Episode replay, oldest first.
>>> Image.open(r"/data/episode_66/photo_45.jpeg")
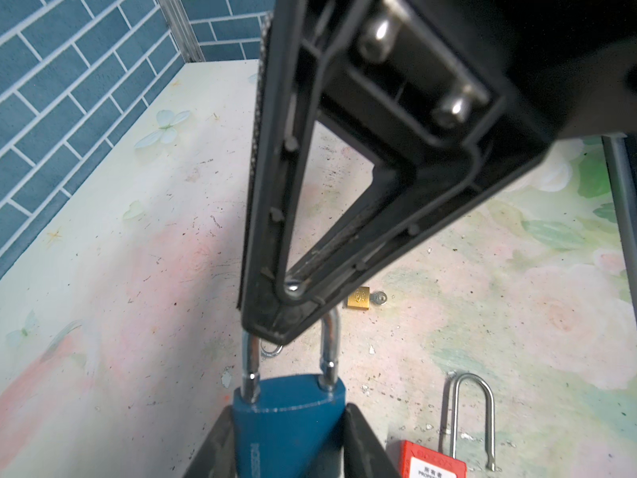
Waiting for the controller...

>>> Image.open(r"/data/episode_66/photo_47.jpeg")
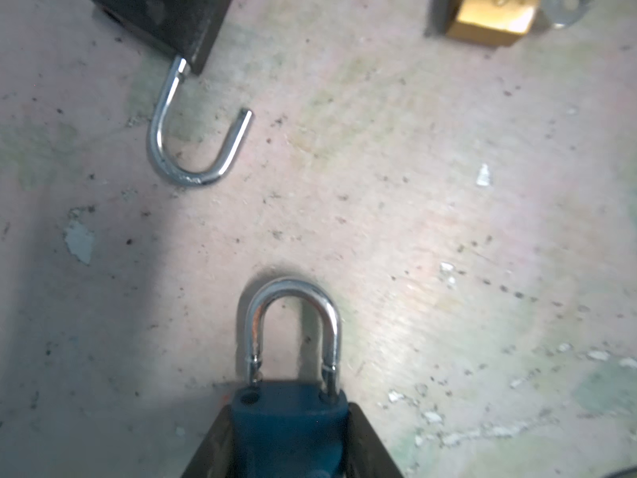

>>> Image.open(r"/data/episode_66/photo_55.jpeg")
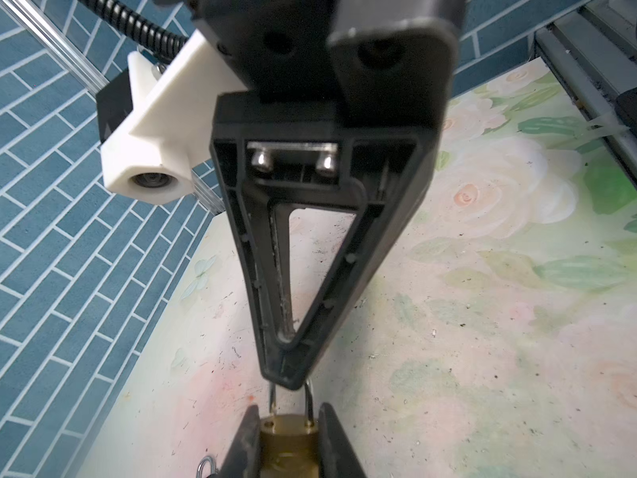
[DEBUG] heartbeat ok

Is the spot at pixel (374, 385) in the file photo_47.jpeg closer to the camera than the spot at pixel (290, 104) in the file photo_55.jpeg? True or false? false
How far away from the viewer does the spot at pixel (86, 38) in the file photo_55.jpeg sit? about 0.528 metres
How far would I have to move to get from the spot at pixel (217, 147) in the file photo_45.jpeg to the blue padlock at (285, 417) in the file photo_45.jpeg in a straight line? about 0.430 metres
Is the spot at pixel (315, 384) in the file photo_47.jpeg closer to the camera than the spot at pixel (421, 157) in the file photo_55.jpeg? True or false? false
